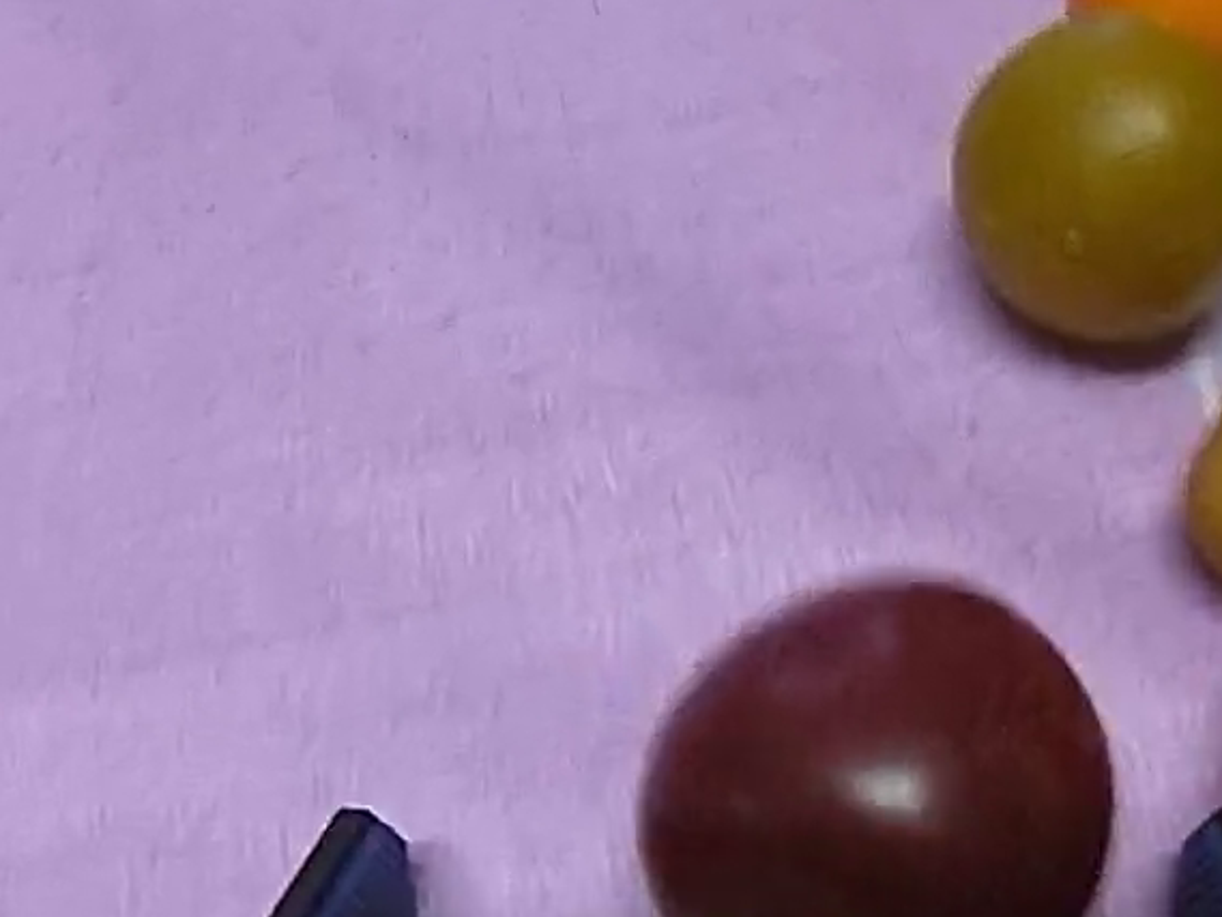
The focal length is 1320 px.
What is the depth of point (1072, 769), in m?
0.101
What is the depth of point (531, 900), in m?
0.122
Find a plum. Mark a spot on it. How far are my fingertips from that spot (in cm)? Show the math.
Where the fingertips would meet: at (786, 844), depth: about 13.1 cm
Plum: at (879, 808), depth: about 9.4 cm
Ahead = object depth - fingertip depth = 9.4 - 13.1 = -3.7 cm
Right of the fingertips: about 0.7 cm
Down from the fingertips: about -1.3 cm
Straight-line distance = sqrt(ahead^2 + right^2 + down^2) = sqrt((-3.7)^2 + 0.7^2 + (-1.3)^2) = 4.0 cm
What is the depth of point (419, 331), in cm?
16.2
